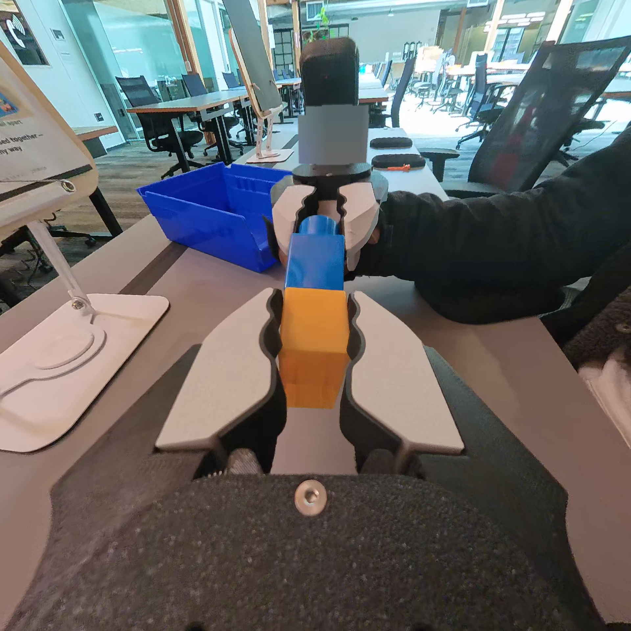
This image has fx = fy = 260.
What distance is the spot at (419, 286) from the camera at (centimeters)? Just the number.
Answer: 39
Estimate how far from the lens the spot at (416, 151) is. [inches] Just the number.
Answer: 42
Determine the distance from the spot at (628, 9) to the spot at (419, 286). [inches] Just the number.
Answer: 277
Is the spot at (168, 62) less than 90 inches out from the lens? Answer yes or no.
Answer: No.
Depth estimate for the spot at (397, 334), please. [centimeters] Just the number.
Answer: 10
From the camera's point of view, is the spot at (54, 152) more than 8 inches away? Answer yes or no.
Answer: Yes.
